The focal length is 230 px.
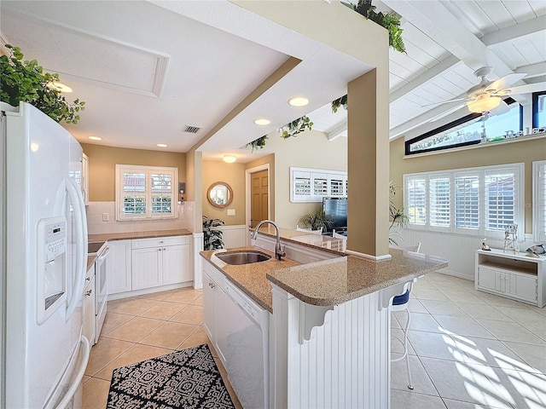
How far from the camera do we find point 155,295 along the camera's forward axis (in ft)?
11.9

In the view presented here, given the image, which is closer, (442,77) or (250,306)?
(250,306)

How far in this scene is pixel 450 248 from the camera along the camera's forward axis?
15.1 ft

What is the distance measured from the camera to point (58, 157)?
0.93 meters

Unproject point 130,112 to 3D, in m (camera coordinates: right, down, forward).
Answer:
(-1.46, -0.94, 2.40)

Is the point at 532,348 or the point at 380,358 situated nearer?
the point at 380,358

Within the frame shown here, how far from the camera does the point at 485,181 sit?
4141 mm

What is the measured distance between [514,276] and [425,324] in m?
1.85

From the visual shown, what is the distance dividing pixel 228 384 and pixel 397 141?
18.8 feet

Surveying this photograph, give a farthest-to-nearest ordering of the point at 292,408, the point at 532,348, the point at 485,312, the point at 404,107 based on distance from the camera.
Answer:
the point at 404,107 → the point at 485,312 → the point at 532,348 → the point at 292,408

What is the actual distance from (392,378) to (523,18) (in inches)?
141

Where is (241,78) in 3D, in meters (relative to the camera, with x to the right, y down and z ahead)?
(-0.24, -0.95, 1.77)

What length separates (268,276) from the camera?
1.10 metres

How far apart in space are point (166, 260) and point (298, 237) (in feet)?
8.05

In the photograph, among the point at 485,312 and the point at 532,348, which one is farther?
the point at 485,312

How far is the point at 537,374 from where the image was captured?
194 cm

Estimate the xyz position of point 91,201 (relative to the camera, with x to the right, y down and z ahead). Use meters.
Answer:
(-2.85, -0.05, 3.69)

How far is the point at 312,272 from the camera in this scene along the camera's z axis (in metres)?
1.15

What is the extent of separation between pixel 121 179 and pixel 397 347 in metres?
4.41

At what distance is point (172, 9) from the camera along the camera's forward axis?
37.8 inches

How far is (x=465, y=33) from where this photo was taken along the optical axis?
7.36ft

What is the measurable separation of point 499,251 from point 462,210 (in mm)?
985

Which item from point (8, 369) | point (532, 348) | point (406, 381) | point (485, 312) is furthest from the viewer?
point (485, 312)
